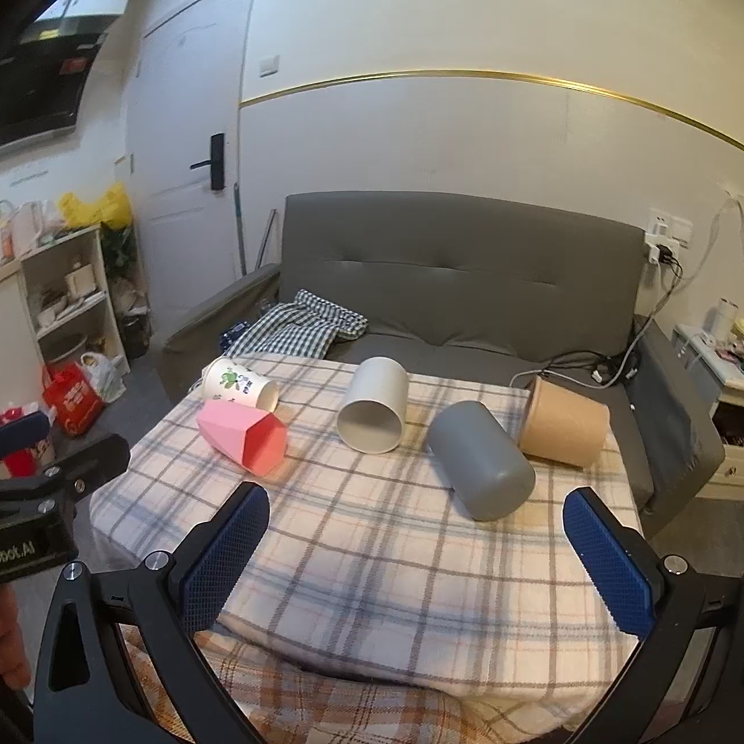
- range to the tan cup at 566,427: 33.1 centimetres.
- grip width for the plain white cup at 372,414: 6.5 centimetres.
- foreground pick, the plaid cloth at 302,327 vs the plain white cup at 372,414: The plain white cup.
